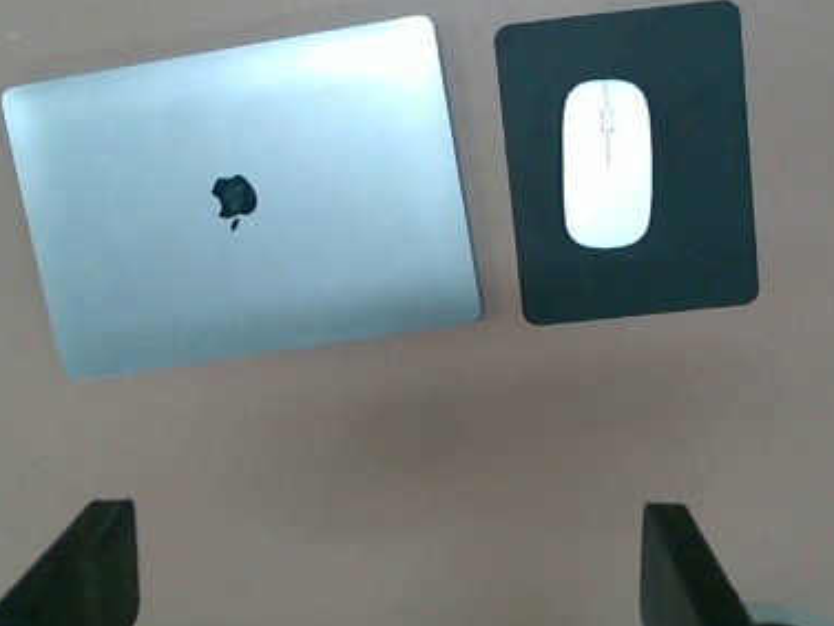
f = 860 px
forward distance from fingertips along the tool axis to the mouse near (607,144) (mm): 422
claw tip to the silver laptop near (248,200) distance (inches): 17
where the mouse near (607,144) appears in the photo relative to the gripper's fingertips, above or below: above
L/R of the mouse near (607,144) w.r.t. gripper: right
